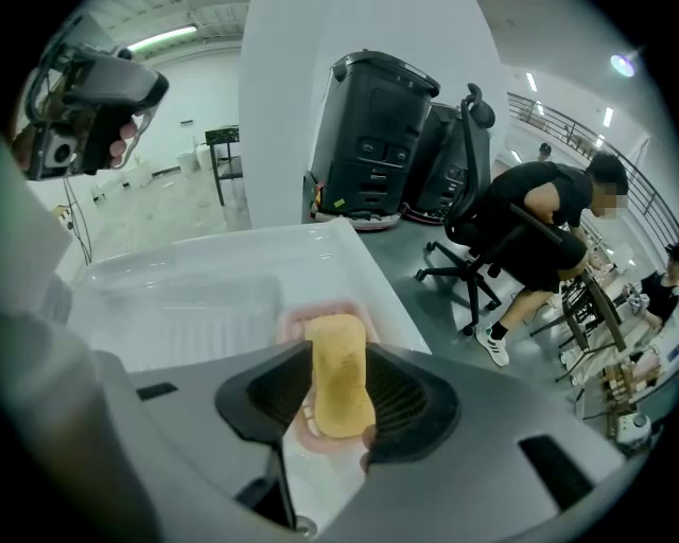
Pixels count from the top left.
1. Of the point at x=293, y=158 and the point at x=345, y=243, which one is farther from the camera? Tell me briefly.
The point at x=293, y=158 is further.
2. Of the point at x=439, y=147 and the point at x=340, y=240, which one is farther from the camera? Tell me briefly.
The point at x=439, y=147 is further.
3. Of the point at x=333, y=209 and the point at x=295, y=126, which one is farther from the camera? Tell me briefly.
The point at x=333, y=209 is further.
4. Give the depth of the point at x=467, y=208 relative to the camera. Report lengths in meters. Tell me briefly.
I'd estimate 0.595 meters.
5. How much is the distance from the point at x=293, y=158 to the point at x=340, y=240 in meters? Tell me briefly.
That's roughly 0.506 meters.
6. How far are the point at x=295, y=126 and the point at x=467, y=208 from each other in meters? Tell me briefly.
About 0.789 meters, straight-line.
